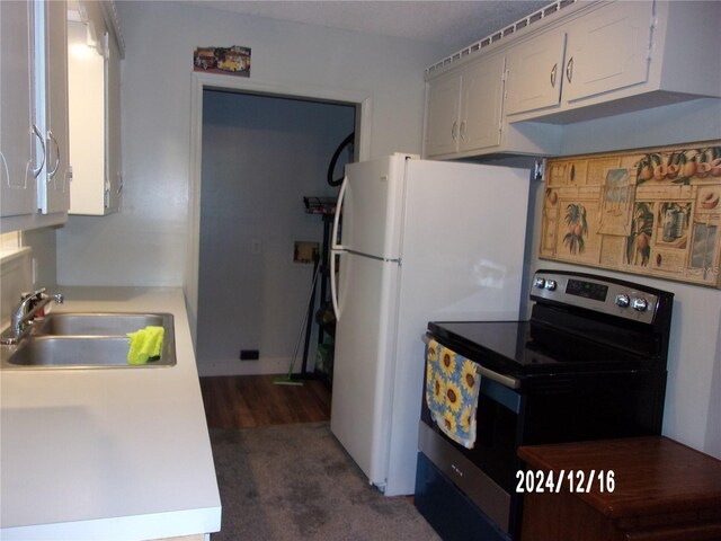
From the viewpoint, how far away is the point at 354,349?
2975 mm

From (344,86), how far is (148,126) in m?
1.11

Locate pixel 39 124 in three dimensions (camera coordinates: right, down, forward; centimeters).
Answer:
(-66, -30, 119)

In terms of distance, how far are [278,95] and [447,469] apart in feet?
7.25

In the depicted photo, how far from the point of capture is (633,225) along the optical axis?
224 centimetres

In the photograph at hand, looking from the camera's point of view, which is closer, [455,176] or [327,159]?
[455,176]

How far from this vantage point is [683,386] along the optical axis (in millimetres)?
2008

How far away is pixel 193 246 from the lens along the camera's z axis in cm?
321

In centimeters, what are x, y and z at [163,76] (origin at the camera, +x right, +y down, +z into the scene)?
(-104, -103, 305)

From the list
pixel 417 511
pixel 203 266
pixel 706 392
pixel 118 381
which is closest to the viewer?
pixel 118 381

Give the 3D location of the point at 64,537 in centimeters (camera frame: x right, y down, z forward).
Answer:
(-46, 41, 89)

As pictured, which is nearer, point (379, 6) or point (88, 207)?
point (88, 207)

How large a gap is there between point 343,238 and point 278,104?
68.3 inches

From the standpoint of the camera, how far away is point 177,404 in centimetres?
140

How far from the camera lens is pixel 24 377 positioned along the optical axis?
1.54 metres

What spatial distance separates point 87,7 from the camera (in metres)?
1.75

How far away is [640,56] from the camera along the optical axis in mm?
1850

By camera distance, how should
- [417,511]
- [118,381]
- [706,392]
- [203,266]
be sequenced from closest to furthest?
[118,381]
[706,392]
[417,511]
[203,266]

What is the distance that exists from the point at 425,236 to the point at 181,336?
116 cm

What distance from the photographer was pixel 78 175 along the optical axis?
7.23 feet

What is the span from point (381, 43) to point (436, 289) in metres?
1.60

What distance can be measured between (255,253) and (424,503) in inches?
99.7
